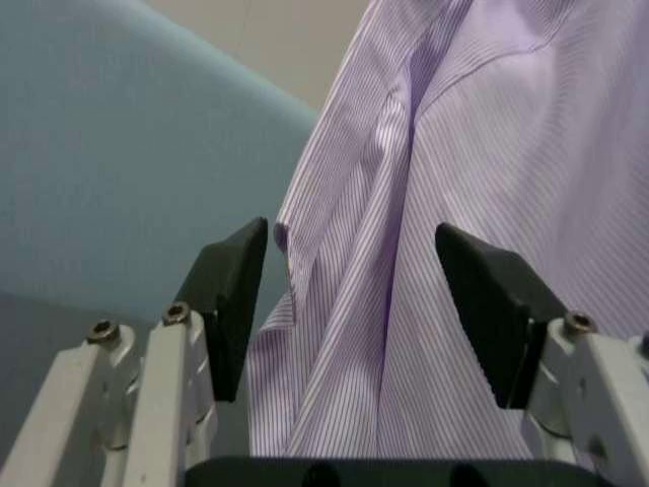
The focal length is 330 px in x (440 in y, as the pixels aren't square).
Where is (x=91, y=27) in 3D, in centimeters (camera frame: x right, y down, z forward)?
(-33.4, -23.6, 47.0)

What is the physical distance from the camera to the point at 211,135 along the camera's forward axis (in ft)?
1.81

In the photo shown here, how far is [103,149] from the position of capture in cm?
50.0

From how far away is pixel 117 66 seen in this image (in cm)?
48.8

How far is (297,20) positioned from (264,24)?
2.60 inches

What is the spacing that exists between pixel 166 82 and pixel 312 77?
0.27m

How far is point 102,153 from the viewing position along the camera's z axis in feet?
1.64

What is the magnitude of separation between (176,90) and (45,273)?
11.63 inches

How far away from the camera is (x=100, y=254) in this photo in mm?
525

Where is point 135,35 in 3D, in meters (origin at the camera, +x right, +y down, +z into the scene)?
(-0.282, -0.238, 0.490)

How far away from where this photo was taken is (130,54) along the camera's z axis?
49.1 cm

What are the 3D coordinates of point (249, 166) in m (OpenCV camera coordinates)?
(-0.129, -0.105, 0.585)

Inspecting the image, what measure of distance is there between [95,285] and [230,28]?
0.40m

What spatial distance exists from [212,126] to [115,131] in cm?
14.4

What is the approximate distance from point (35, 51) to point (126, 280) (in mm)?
273

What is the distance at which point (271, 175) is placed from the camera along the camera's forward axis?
0.60 m

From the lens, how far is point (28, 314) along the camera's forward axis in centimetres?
47.2

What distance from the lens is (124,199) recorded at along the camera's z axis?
52.2cm
